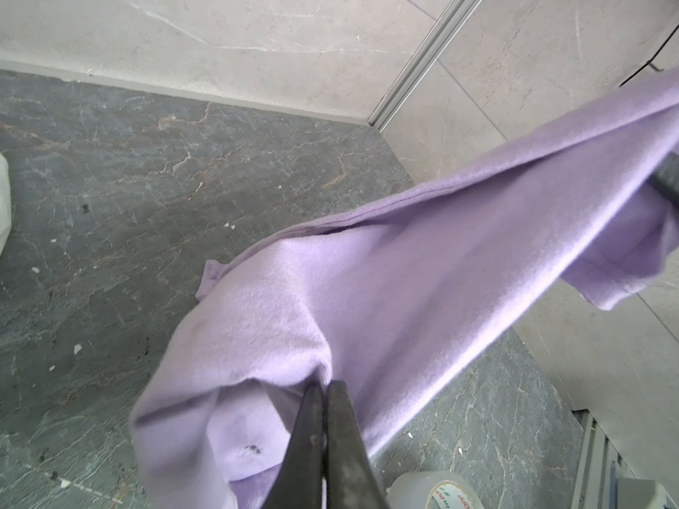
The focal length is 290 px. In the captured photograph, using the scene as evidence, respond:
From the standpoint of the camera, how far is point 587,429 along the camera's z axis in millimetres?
543

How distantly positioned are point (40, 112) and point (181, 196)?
0.494ft

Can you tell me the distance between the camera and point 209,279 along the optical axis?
0.29m

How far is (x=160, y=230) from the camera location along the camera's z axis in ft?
0.92

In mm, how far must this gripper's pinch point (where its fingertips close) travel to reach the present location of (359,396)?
14

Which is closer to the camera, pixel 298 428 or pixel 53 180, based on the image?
pixel 298 428

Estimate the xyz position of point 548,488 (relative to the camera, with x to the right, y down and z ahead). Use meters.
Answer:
(0.283, 0.298, 0.414)

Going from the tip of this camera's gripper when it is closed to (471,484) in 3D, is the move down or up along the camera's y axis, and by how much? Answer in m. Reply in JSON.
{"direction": "down", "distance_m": 0.201}

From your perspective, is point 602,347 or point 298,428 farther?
point 602,347

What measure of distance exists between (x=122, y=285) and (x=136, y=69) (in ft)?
0.98

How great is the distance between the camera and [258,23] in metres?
0.40

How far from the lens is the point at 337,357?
11.3 cm

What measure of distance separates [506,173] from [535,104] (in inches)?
21.85

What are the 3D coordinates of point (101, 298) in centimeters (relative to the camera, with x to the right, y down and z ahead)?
(-19.8, 3.4, 22.8)

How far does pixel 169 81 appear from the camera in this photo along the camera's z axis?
39.6 centimetres

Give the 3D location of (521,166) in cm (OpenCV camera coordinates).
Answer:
(7.6, -3.5, 12.2)

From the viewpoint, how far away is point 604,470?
510mm

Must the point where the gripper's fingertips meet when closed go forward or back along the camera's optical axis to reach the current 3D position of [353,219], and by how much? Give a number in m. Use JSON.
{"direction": "forward", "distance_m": 0.039}

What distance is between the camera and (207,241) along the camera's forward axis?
30.5 cm

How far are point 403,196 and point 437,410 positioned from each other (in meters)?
0.33

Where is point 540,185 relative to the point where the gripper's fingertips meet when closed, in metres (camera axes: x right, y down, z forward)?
(0.084, -0.073, 0.018)

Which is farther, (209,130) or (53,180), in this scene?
(209,130)

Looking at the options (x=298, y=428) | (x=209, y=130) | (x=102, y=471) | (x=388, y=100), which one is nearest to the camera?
(x=298, y=428)

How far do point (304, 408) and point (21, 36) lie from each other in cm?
46.7

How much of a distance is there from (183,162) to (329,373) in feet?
1.11

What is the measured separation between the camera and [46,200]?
23.7cm

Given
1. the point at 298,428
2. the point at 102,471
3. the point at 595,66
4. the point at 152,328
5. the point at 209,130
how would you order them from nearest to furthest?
the point at 298,428 < the point at 102,471 < the point at 152,328 < the point at 209,130 < the point at 595,66
